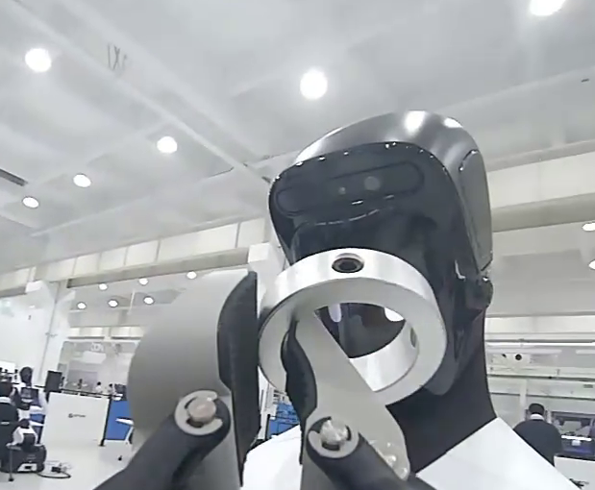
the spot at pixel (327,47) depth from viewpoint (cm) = 446.4
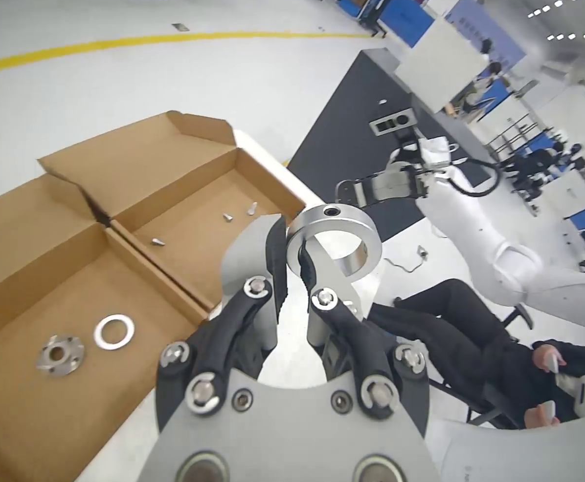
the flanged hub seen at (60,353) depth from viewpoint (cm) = 29.9
